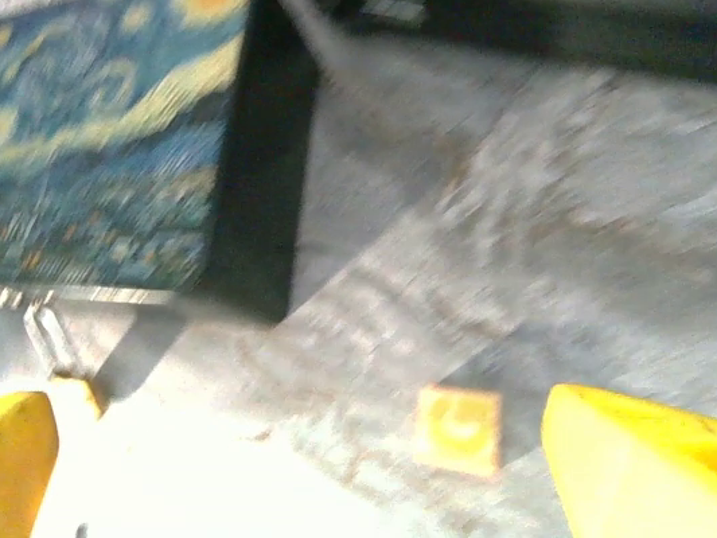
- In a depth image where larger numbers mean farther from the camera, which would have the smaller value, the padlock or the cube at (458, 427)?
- the cube
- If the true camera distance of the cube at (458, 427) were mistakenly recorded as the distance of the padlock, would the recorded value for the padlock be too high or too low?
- too low
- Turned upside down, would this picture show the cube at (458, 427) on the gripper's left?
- yes
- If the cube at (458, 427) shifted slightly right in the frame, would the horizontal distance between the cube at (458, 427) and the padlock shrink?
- no
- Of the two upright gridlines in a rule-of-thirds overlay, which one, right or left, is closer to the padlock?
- left
